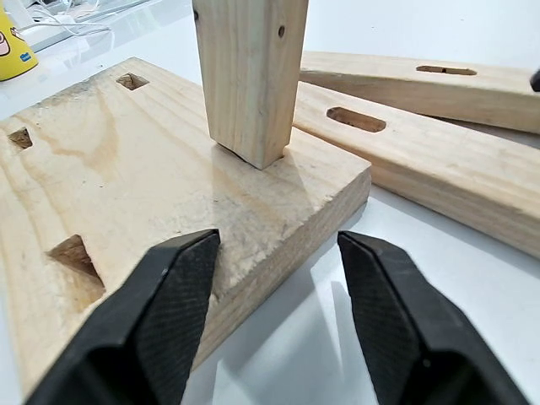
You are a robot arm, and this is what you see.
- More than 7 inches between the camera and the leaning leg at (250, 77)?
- no
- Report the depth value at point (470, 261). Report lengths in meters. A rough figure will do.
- It's about 0.10 meters away.
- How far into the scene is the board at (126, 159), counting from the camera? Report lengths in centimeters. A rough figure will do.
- The depth is 13 centimeters.
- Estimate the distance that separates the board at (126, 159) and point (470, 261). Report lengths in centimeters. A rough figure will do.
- Somewhere around 16 centimeters.
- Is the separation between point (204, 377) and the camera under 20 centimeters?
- yes
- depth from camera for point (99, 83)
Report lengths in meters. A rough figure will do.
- The camera is 0.20 meters from point (99, 83).
